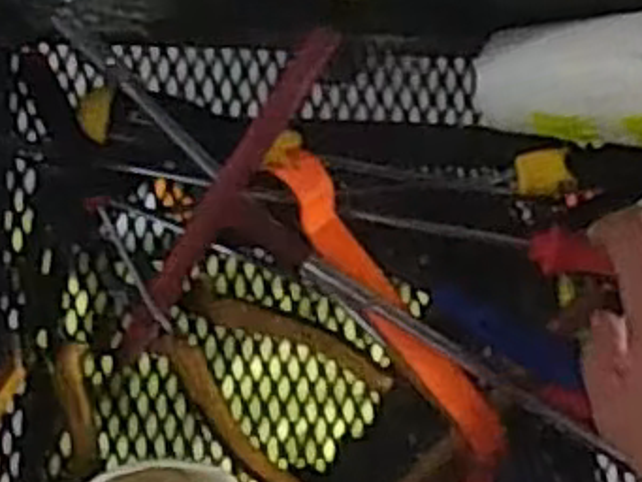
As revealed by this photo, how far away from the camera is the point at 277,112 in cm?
53.3

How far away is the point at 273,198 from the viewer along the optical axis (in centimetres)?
54.6

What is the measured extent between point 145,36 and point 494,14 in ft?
0.60

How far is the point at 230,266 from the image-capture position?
57.6 centimetres

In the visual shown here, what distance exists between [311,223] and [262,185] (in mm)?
31

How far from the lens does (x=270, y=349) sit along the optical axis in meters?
0.57

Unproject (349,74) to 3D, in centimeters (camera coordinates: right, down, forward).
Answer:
(1.5, -9.0, 59.6)

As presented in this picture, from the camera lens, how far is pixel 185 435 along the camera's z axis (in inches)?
22.23

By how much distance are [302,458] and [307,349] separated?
0.185 feet

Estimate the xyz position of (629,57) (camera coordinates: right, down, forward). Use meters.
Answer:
(0.143, -0.085, 0.516)

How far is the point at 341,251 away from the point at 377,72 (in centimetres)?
11.1

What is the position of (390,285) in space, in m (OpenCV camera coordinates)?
(0.035, 0.022, 0.555)

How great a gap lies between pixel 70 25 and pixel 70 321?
15.1 cm

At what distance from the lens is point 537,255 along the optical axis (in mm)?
559

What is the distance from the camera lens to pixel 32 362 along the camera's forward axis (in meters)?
0.56

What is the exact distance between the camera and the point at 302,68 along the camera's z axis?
52.9 cm

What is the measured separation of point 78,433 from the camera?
0.55 meters

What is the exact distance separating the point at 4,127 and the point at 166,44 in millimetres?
96
